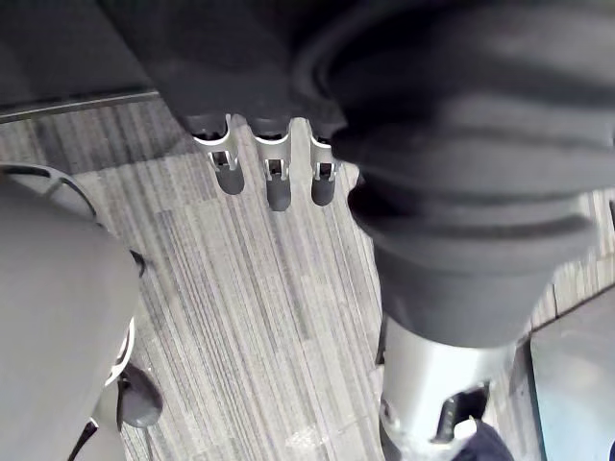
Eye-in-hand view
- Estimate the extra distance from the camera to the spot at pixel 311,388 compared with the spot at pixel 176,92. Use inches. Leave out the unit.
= 21.7
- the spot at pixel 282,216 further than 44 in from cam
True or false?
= false
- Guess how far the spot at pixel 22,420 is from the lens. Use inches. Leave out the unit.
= 4.6
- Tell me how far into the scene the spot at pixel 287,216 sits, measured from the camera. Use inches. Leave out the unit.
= 23.2
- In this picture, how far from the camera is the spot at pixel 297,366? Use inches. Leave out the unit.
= 24.3
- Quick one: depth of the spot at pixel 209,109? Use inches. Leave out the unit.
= 3.4
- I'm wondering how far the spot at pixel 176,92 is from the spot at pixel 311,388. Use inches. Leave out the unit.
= 26.1
